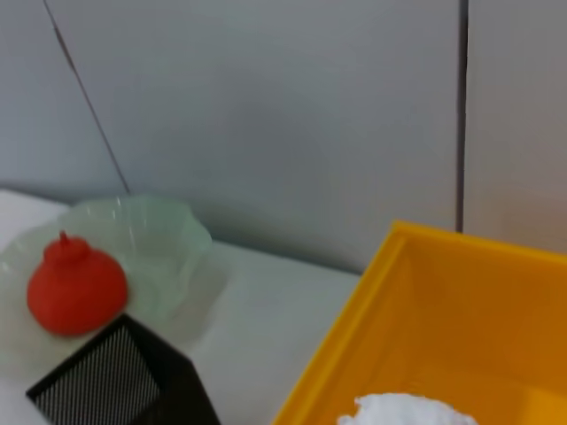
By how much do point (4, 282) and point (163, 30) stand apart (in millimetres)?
276

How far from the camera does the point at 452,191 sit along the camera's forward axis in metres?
0.443

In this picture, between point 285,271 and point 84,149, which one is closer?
point 285,271

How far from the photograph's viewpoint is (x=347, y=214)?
508 mm

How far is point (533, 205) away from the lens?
42.0 centimetres

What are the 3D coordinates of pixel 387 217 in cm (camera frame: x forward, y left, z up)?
(48.7, -8.9, -0.3)

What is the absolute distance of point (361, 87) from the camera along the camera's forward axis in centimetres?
42.1

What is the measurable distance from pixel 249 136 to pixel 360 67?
0.138 m

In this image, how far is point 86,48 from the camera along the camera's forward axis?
53.1cm

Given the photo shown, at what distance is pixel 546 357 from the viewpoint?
366 millimetres

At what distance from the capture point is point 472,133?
404 mm

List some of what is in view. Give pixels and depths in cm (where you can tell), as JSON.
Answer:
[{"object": "paper ball", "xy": [407, 413]}, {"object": "trash can", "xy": [461, 328], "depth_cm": 39.1}]

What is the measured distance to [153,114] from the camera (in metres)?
0.548

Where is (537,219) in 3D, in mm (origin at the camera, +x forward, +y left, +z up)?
(425, -195, -4)

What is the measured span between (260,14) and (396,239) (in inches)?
8.06

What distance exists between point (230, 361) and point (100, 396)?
0.389 ft

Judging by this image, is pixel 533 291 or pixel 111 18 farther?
pixel 111 18

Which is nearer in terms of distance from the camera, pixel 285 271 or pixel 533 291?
pixel 533 291
